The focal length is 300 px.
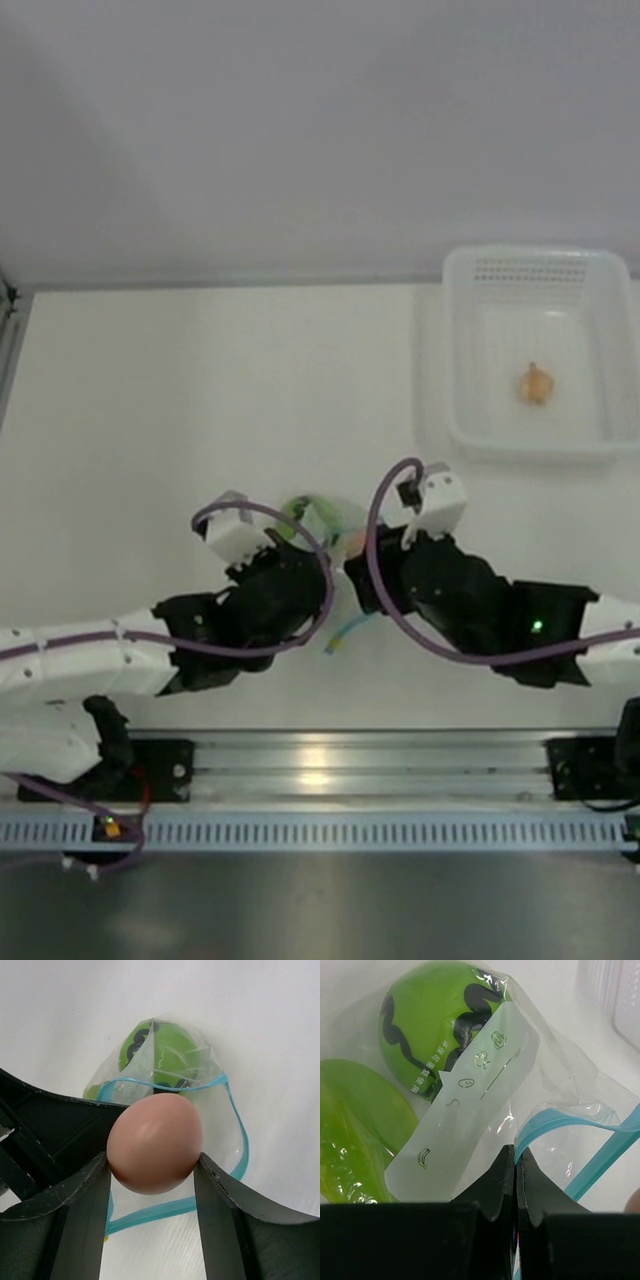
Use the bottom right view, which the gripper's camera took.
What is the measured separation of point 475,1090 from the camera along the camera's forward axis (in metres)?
0.154

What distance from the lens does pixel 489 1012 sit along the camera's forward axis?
147 millimetres

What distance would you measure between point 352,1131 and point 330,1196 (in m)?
0.032

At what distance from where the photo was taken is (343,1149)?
151 mm

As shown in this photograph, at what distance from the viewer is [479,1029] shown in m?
0.146

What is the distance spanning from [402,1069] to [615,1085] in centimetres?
28.0

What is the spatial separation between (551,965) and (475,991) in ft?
0.616

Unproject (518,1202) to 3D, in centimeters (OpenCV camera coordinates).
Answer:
(1.0, 2.2, 8.0)

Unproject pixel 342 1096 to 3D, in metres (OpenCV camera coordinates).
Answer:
(-0.069, -0.012, 0.156)

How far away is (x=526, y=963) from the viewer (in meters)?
0.270

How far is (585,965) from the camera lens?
32.1cm

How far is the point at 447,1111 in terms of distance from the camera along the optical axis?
154 millimetres

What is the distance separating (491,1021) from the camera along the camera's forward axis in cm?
14.8

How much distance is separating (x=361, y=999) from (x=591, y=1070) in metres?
0.241

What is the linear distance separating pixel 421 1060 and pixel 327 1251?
124 mm

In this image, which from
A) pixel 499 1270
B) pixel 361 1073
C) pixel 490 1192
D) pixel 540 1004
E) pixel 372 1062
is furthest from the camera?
pixel 540 1004

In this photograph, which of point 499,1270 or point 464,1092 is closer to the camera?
point 499,1270

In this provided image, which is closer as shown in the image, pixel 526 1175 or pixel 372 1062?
pixel 526 1175

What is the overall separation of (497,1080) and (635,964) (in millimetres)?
301

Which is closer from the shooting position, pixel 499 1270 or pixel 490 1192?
pixel 499 1270

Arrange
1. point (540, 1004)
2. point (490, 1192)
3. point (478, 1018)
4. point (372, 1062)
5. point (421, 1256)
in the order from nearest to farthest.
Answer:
point (421, 1256), point (490, 1192), point (478, 1018), point (372, 1062), point (540, 1004)

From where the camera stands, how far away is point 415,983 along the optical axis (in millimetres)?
147

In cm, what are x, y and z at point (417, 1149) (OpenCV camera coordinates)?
(-3.2, 1.5, 15.6)
